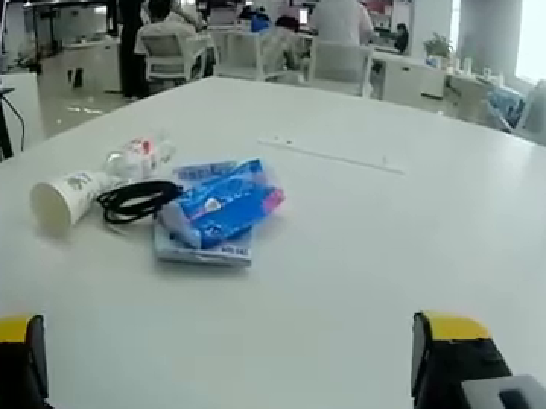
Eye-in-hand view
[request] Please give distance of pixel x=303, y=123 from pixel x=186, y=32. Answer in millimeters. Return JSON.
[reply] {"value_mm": 2381}
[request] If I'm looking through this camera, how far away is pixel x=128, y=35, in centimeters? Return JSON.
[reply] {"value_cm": 318.5}
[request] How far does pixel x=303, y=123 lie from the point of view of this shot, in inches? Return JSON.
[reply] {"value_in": 30.2}
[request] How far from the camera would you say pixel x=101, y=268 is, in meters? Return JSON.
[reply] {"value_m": 0.306}
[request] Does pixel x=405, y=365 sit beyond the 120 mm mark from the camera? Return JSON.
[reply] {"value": true}
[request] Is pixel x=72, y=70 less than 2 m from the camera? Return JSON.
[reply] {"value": false}
